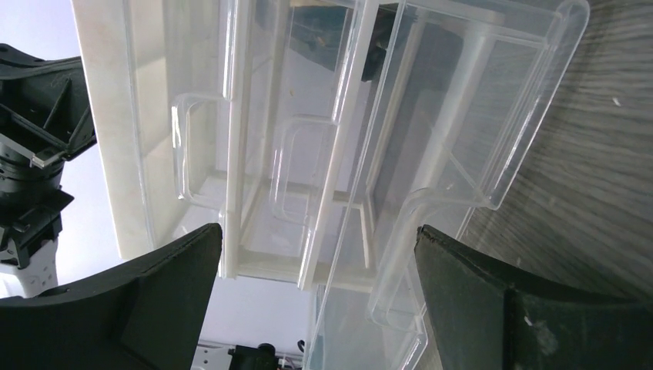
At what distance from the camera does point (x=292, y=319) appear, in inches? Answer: 34.5 inches
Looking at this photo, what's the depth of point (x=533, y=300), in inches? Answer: 2.6 inches
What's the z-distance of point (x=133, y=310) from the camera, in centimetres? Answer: 8.0 centimetres
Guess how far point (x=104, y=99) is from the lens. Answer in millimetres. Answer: 199 millimetres
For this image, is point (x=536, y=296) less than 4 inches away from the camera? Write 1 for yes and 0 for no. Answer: 1
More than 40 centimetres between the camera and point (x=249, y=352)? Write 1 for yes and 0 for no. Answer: 1
